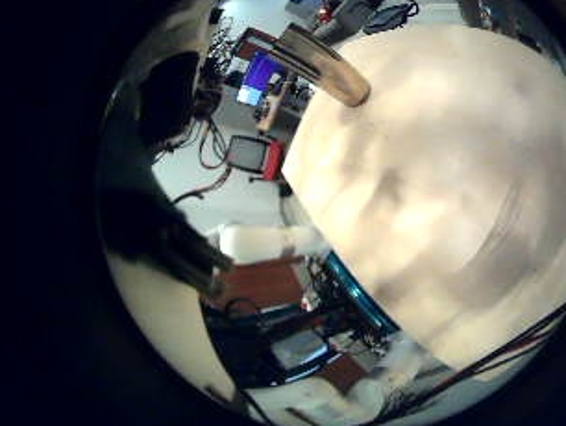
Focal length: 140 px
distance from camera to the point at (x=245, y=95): 1.64 metres.
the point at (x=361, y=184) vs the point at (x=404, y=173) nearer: The point at (x=404, y=173).
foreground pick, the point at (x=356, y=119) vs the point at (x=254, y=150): The point at (x=356, y=119).
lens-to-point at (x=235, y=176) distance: 2.35 metres.
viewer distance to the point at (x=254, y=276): 1.63 metres.
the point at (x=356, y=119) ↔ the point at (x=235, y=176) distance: 2.32 metres.
